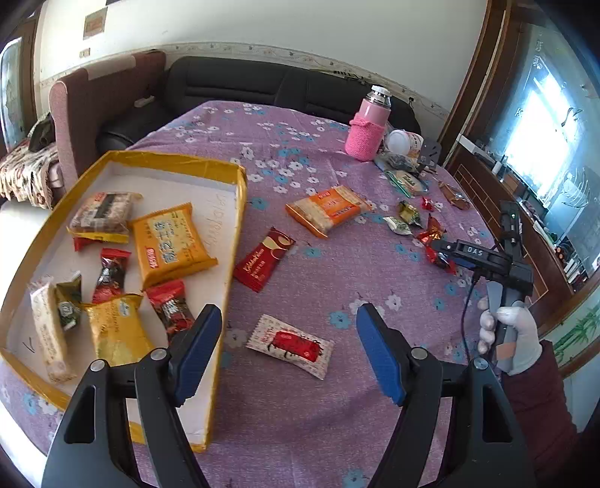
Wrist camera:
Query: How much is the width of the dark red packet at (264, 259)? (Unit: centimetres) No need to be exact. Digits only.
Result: 3
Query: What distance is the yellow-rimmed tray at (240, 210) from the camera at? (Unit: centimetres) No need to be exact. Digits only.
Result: 24
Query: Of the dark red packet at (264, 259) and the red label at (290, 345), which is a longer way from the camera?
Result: dark red packet
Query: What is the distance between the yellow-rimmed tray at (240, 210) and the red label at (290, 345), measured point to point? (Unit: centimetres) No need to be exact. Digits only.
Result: 14
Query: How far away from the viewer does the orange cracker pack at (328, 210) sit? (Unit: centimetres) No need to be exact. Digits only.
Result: 31
